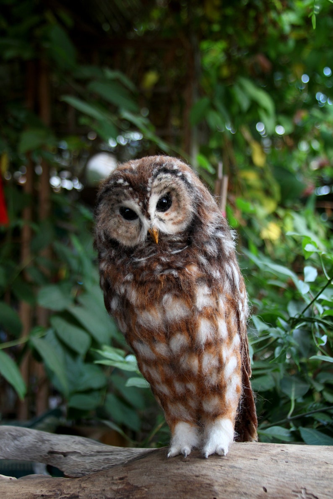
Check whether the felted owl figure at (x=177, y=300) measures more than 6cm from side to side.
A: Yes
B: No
A
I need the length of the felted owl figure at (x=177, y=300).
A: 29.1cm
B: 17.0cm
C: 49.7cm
A
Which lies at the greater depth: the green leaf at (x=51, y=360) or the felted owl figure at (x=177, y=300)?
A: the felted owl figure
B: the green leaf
B
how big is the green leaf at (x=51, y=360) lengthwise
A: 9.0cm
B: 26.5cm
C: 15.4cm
A
